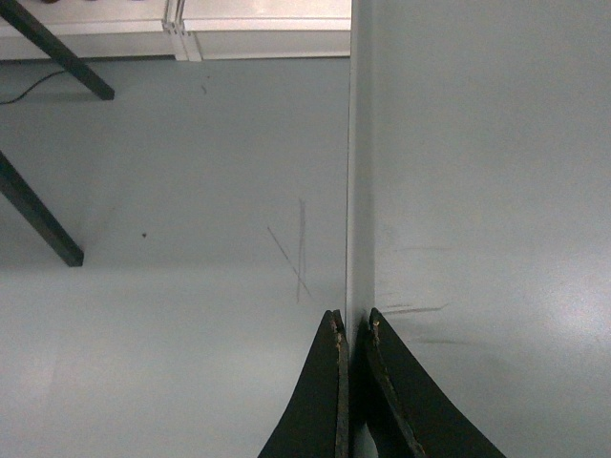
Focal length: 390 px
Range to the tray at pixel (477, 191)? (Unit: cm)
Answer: 11.8 centimeters
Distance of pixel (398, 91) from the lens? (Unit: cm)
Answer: 12.6 centimeters
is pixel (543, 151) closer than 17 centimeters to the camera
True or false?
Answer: True
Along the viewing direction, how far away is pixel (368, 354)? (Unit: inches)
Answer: 3.3 inches
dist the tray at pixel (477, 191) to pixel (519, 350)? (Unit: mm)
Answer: 47 millimeters
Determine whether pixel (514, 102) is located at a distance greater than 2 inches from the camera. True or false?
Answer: True
